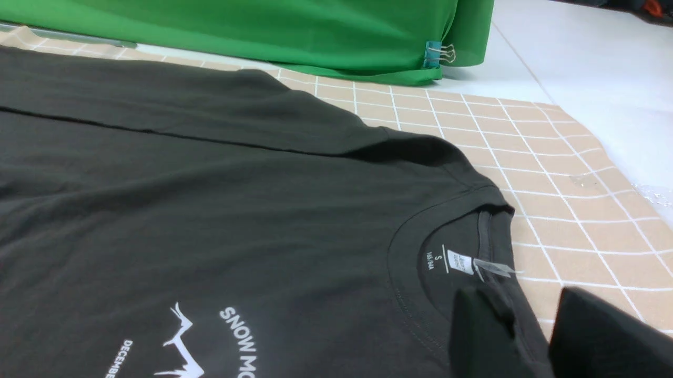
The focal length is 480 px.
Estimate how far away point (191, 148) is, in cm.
43.6
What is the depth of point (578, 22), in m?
1.066
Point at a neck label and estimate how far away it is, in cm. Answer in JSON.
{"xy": [459, 261], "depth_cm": 35.9}
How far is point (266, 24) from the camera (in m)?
0.604
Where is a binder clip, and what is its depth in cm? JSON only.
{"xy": [438, 52], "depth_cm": 61.5}
